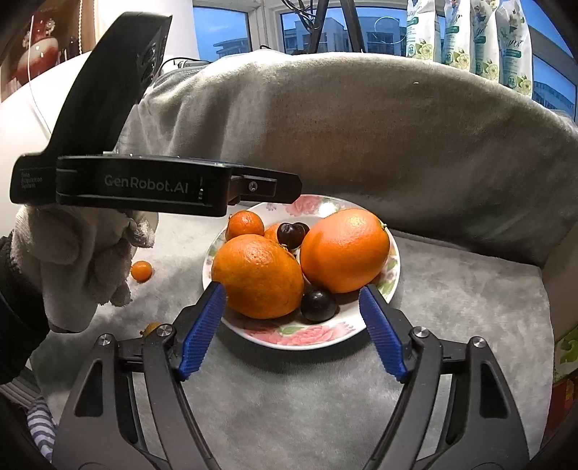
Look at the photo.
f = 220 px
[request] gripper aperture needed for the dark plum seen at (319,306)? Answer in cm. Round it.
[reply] 3cm
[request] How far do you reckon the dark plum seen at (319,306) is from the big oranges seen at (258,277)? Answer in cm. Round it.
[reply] 5cm
